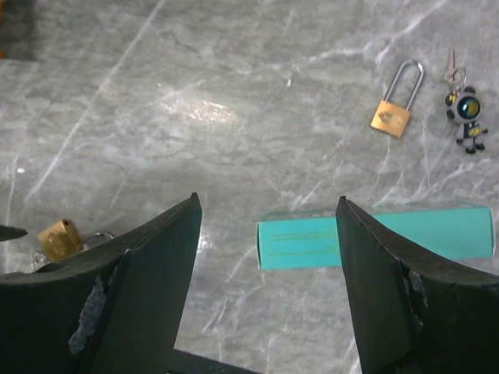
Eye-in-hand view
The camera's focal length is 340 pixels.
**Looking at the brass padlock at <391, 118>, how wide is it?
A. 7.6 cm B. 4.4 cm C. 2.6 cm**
C

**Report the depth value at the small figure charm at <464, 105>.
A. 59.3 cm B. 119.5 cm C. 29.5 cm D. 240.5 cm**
C

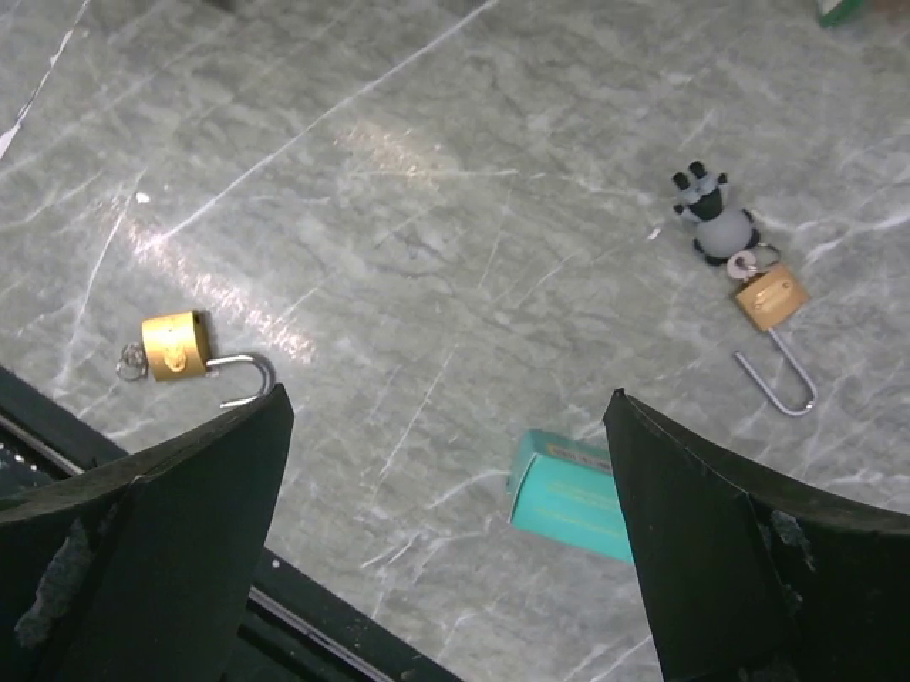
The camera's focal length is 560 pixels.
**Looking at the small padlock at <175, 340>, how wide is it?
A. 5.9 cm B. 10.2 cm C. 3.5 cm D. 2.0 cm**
C

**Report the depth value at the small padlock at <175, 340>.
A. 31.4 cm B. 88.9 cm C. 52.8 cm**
A

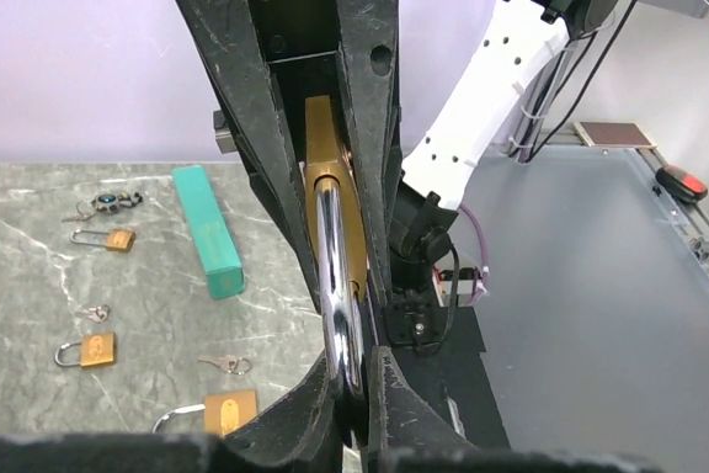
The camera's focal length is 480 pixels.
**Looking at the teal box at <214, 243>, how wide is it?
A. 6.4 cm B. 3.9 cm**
B

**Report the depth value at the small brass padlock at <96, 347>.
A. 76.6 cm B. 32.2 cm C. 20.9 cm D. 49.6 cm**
D

